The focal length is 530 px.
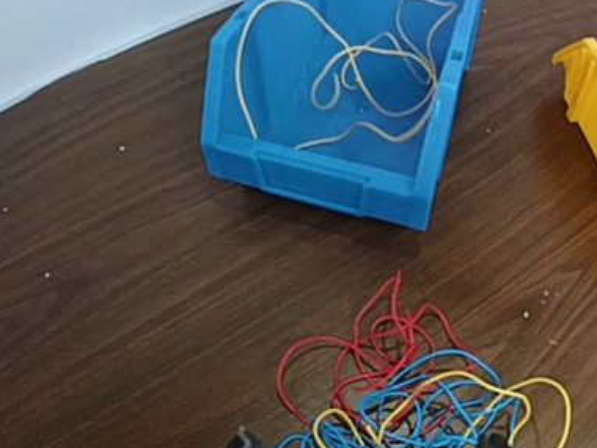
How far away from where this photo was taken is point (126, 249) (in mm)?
361

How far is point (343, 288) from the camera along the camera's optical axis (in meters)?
0.333

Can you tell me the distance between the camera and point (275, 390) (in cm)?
29.7

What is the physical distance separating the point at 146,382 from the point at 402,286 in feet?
0.557

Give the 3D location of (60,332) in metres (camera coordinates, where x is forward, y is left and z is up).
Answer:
(0.326, 0.159, -0.073)

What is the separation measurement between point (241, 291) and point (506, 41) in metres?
0.353

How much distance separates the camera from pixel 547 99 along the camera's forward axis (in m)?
0.419

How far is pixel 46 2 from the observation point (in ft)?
1.465

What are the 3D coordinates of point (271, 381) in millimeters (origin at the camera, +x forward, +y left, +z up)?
(301, 17, -92)

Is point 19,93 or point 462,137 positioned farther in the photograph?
point 19,93

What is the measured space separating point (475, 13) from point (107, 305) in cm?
31.0

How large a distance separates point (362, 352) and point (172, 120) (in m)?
0.252

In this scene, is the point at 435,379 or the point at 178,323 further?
the point at 178,323

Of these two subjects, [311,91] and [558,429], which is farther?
[311,91]

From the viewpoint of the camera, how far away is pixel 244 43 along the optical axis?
326 mm

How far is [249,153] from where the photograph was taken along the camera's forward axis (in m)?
0.330

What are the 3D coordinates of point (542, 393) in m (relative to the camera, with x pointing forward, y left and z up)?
(0.278, -0.141, -0.103)

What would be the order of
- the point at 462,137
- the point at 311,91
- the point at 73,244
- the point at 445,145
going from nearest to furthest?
the point at 445,145 < the point at 73,244 < the point at 462,137 < the point at 311,91

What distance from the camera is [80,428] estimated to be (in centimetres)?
28.9

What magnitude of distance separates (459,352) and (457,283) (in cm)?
6.0

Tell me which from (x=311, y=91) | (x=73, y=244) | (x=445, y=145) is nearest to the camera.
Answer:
(x=445, y=145)

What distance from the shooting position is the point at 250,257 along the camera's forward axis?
0.350m

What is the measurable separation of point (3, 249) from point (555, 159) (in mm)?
435
